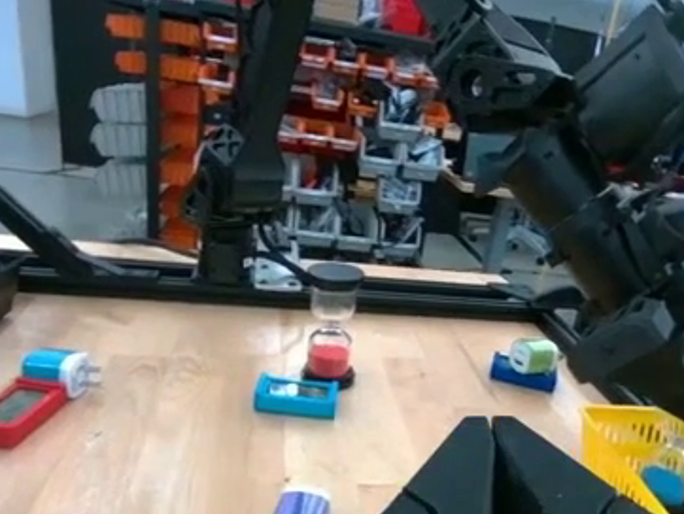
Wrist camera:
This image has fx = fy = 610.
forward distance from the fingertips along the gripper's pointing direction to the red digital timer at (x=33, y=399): 28 cm
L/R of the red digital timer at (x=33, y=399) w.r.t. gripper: left
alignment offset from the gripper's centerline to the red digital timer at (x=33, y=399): left 28 cm and down 13 cm
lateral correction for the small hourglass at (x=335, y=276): left
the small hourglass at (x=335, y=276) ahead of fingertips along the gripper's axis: 39 cm
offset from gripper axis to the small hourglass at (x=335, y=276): left 9 cm and down 8 cm
